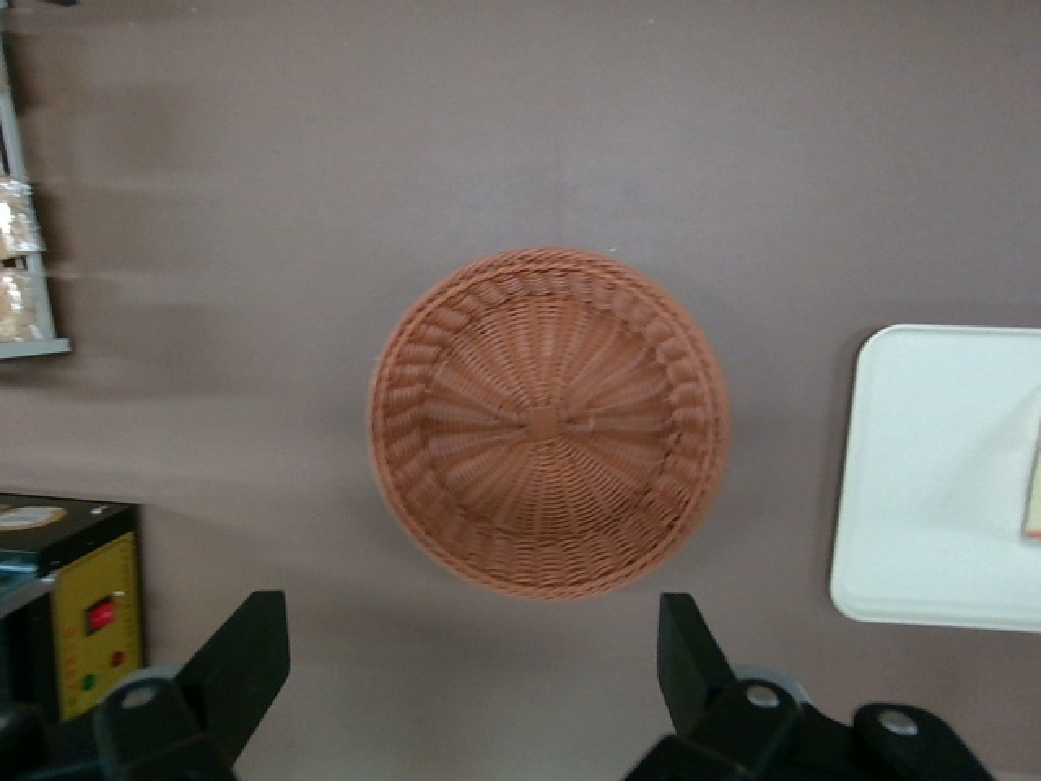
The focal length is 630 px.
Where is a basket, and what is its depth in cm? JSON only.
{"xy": [550, 418], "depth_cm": 55.5}
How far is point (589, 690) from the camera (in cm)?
60.9
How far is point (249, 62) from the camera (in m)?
0.538
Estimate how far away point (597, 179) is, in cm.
53.0
